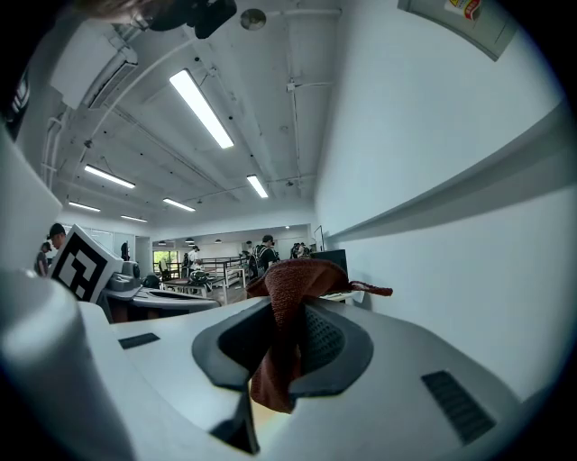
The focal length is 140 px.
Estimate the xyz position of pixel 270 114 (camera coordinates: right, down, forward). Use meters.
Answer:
(-0.267, -1.837, 1.855)

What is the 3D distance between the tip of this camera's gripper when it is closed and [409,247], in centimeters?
115.5

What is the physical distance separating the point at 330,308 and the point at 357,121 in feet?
5.072

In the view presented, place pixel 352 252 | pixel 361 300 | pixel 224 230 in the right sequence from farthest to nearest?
pixel 224 230
pixel 352 252
pixel 361 300

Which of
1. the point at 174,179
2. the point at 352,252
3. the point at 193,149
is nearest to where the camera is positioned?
the point at 352,252

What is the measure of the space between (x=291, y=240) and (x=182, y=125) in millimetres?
4700

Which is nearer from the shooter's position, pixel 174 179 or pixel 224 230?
pixel 174 179

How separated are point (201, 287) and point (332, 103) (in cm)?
373.7

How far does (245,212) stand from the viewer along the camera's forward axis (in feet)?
16.465

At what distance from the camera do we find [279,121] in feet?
6.569

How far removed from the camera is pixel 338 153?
5.662ft

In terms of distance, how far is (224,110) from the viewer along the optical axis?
1.639m

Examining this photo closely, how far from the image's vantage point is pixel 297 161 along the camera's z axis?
117.98 inches

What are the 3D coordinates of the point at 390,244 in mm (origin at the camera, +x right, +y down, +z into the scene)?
(935, 162, 1052)

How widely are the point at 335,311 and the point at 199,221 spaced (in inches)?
231.15

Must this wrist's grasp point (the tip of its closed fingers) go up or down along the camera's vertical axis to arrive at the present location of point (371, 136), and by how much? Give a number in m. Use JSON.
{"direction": "up", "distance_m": 0.780}

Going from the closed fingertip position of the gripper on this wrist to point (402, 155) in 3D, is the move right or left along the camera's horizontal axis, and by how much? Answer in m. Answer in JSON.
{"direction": "right", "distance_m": 0.694}

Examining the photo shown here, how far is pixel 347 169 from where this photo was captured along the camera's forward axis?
1517 millimetres

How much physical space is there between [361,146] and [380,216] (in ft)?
2.207

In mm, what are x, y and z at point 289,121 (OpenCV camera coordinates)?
(45, -1832, 2014)

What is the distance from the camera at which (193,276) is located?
7.632ft

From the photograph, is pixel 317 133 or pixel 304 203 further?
pixel 304 203

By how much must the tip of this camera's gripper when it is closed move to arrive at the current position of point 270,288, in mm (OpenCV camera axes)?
(-6, -8, -13)

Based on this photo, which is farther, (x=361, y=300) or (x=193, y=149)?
(x=193, y=149)

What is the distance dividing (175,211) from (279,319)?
666.0cm

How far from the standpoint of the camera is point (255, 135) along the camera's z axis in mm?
2276

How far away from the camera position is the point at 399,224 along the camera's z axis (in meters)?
0.918
